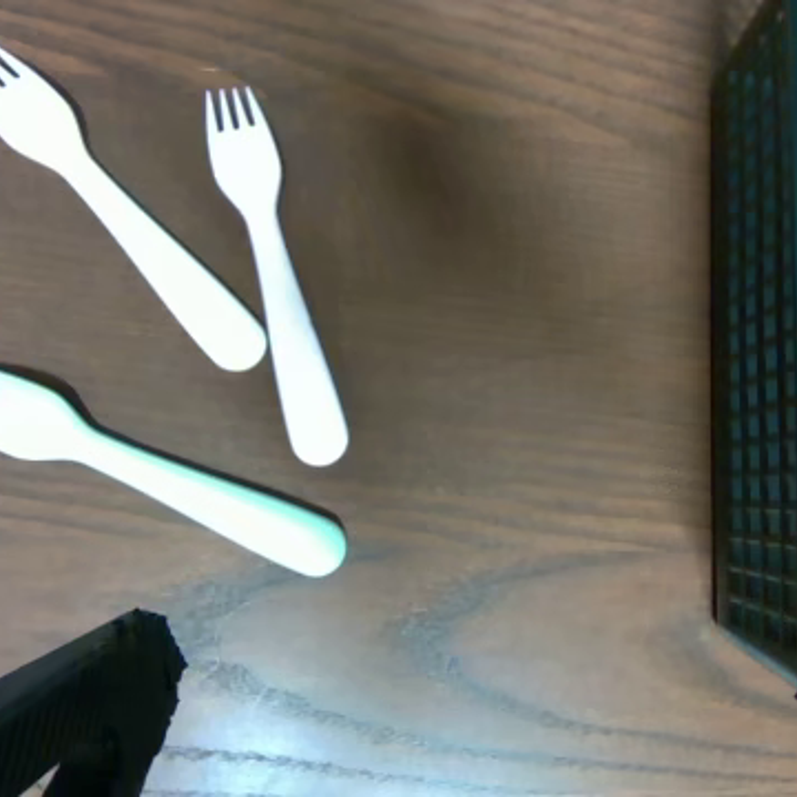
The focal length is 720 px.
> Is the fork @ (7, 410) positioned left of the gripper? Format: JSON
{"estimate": true}
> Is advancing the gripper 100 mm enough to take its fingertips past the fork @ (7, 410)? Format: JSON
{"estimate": false}
